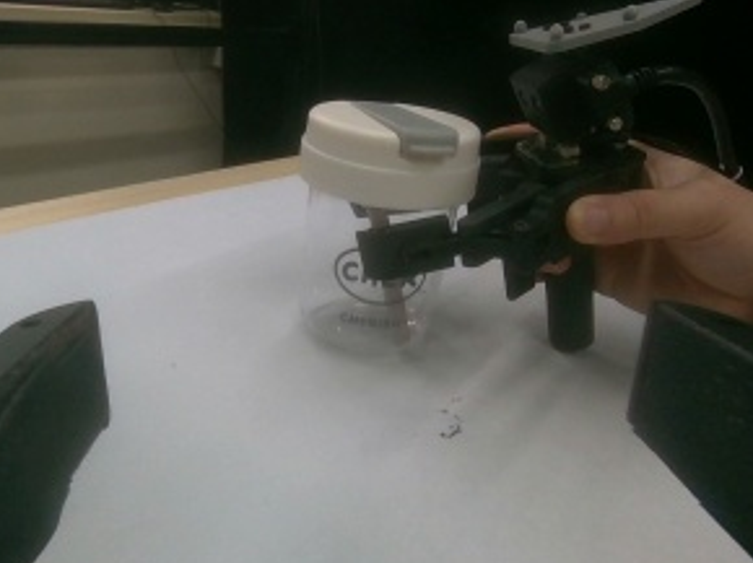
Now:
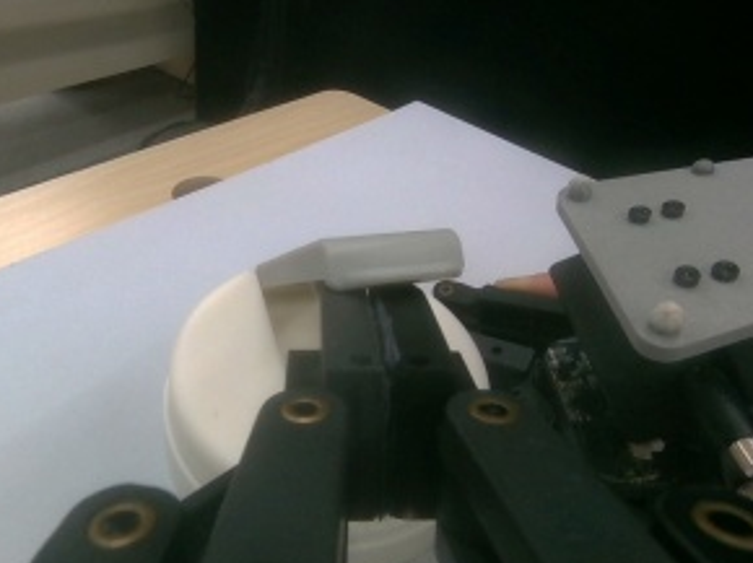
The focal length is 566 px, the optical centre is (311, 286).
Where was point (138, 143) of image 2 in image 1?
hidden
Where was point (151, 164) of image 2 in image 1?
[221, 176]
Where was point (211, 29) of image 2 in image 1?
[239, 141]
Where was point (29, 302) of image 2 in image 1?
[153, 222]
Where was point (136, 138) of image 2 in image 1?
hidden
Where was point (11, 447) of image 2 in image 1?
[157, 281]
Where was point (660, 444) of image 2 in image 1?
[580, 144]
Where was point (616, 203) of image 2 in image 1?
[540, 27]
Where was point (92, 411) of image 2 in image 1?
[208, 269]
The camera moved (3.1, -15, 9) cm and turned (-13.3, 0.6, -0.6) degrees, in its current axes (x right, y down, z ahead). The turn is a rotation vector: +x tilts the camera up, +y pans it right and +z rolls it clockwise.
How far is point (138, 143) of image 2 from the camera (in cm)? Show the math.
Same point in image 1: hidden, so can't triangulate
Depth by eye ≈ 180.1 cm
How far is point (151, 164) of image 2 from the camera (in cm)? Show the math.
Same point in image 1: (221, 176)
Lens distortion: small
With the camera's turn undone = (221, 176) rotated by (13.3, -0.6, 0.6) degrees = (210, 29)
Parallax in y = 29 - 164 = -135 px
Pixels from centre = 29 - 286 = -257 px
Depth = (focal length · move down - pixels from centre · move ahead) / parallax = (566 · (-15) - (-257) · 9) / (-135) = (-8490 - (-2313)) / (-135) = -6177 / (-135) = 45.8 cm
